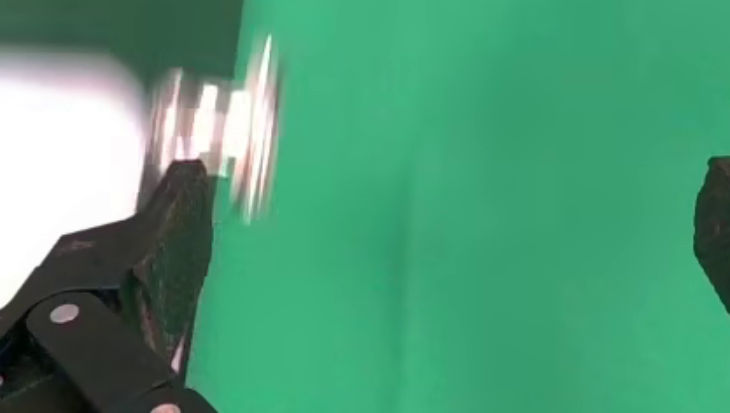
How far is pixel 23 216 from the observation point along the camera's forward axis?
15.25 inches

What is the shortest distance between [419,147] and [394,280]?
69mm

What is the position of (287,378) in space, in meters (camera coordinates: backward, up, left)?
(-0.359, -0.078, 0.034)

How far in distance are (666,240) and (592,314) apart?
0.173 ft

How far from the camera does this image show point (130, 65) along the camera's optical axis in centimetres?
41.0

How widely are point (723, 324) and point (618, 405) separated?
2.52 inches

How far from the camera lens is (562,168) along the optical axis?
38.1cm

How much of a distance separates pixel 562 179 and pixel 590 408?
0.11 meters

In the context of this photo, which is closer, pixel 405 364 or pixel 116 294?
pixel 116 294

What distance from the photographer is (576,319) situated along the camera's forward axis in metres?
0.36

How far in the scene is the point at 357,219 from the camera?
37.9cm

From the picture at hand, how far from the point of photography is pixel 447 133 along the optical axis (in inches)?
15.37

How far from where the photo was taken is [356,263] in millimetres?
373

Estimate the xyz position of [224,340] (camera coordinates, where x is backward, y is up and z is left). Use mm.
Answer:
(-366, -62, 64)

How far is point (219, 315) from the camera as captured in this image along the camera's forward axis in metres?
0.37

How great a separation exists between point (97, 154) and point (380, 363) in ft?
0.58

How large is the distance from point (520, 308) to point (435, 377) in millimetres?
51

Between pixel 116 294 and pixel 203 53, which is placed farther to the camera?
pixel 203 53

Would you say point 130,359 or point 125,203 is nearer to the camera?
point 130,359

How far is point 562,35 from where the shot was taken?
1.323 feet

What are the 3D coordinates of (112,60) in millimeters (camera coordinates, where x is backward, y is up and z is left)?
(-412, 79, 134)
